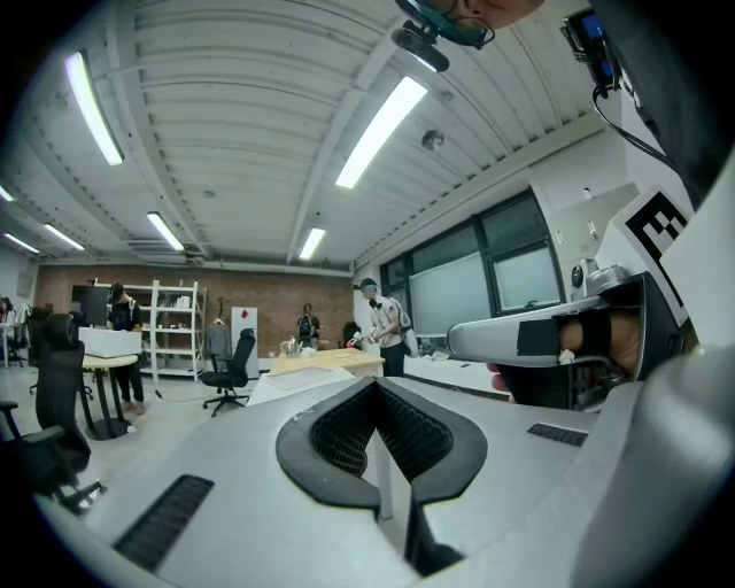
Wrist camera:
The image puts point column 301, row 211 at a depth of 2.28 meters.
Point column 426, row 299 appears at a camera distance of 3.29 meters.
The image puts point column 451, row 267 at a depth of 2.81 meters.
From where the picture was taken, point column 428, row 246 is about 3.30 meters away.
